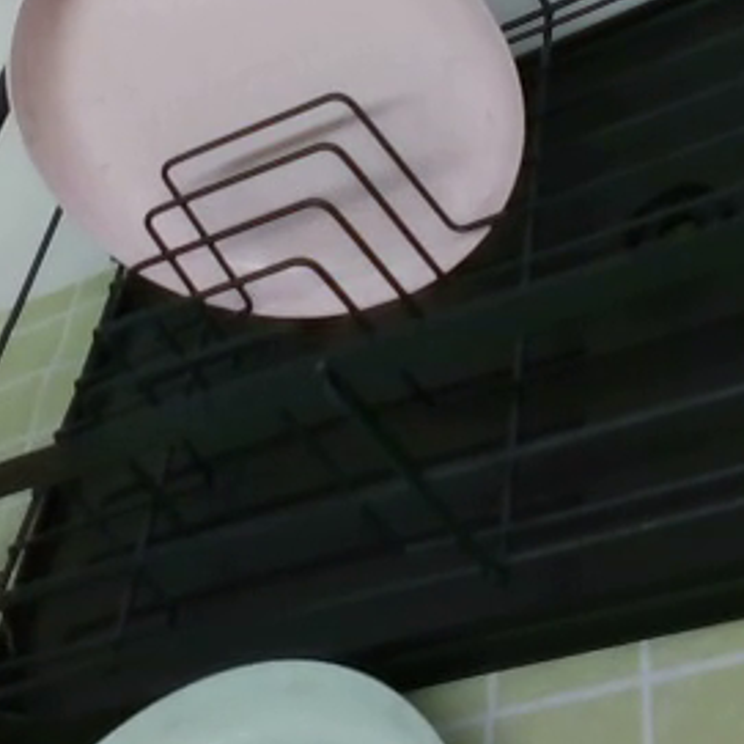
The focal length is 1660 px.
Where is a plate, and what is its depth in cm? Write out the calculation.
Location: (215, 6)
Edges: (12, 98), (520, 98)
Span in pixels = 520 - 12 = 508 px
Physical span ≈ 19.2 cm
Depth = focal length * physical span / span in pixels = 1660 * 19.2 / 508 = 62.7 cm
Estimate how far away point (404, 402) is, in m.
0.591
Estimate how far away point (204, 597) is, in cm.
54.7
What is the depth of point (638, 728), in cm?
46.1
